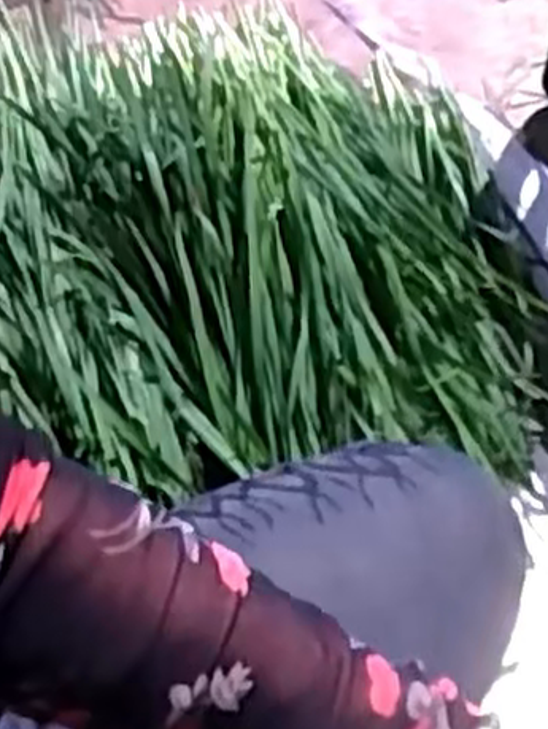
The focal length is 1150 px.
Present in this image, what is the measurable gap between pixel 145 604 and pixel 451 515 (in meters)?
0.253

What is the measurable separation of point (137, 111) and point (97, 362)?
0.644ft

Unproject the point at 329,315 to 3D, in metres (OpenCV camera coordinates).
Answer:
(0.041, -0.037, 0.851)

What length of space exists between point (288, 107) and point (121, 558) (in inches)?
22.83

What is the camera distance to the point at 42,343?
80.2 centimetres

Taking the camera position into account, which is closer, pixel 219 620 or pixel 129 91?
pixel 219 620

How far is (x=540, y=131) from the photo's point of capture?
107.2cm

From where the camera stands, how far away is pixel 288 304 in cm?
83.6

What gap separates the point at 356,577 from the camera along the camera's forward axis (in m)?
0.546

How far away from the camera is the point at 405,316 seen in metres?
0.896

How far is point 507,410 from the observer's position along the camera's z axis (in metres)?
0.899

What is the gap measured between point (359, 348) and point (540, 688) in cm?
30.4

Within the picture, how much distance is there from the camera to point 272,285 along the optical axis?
83.3 cm

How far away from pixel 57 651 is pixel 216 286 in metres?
0.485

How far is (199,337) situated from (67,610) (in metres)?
0.463

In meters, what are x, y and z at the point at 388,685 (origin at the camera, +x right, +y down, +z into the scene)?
(0.039, 0.109, 0.395)

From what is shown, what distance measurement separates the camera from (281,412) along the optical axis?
813mm

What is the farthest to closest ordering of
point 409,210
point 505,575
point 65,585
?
point 409,210 → point 505,575 → point 65,585

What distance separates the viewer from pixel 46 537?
370 millimetres

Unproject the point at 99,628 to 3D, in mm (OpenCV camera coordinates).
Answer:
(-55, 84, 372)

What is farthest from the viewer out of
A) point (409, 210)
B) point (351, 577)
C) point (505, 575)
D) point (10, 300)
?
point (409, 210)

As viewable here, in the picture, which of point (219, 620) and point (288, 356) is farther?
point (288, 356)

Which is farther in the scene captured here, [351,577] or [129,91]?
[129,91]
